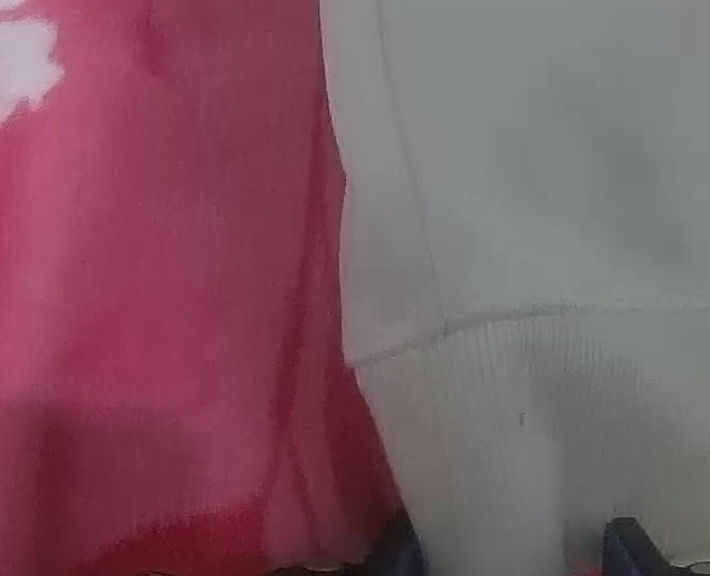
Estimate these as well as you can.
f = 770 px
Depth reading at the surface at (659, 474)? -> Roughly 149 millimeters
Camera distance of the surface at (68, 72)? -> Roughly 132 millimeters
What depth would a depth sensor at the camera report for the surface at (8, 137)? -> Roughly 129 millimeters
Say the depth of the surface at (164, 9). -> Roughly 138 millimeters
